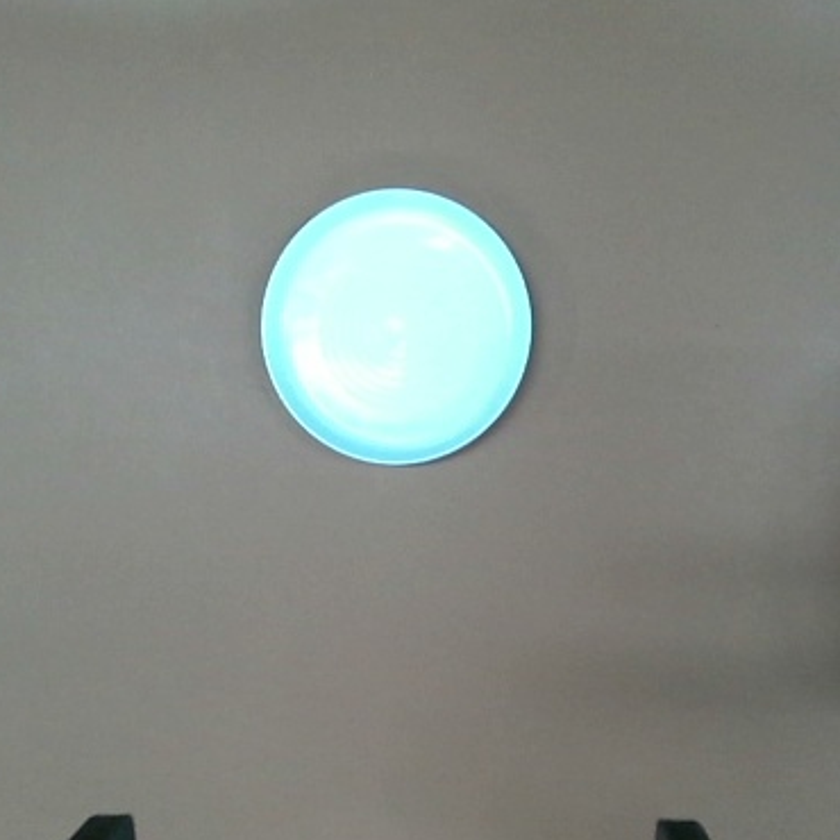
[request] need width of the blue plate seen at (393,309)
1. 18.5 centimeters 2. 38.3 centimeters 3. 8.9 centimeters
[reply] 1.
